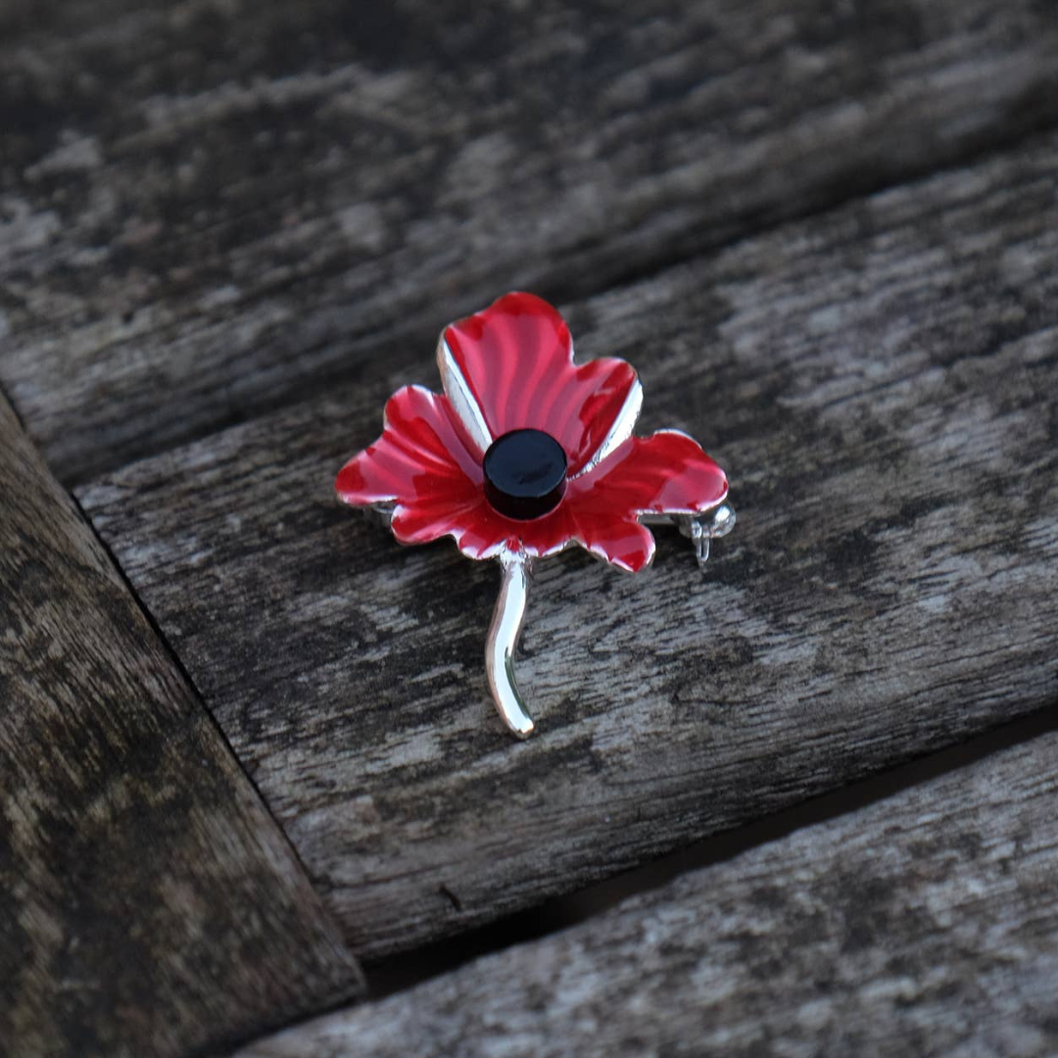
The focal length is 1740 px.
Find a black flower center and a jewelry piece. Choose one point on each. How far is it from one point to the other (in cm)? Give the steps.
Black flower center: pixel (525, 473), depth ≈ 15.6 cm
Jewelry piece: pixel (531, 464), depth ≈ 15.7 cm
Difference in the image plane ≈ 0.1 cm
Depth difference = 15.7 − 15.6 = 0.1 cm
Straight-line distance = √(difference in the image plane² + depth difference²) = √(0.1² + 0.1²) = 0.1 cm
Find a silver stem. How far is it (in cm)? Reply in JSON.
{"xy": [507, 643], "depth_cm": 15.3}
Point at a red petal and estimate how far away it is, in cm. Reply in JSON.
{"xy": [537, 375], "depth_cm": 16.4}
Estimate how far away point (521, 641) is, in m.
0.16
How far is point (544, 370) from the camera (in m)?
0.17
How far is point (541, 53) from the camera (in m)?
0.19
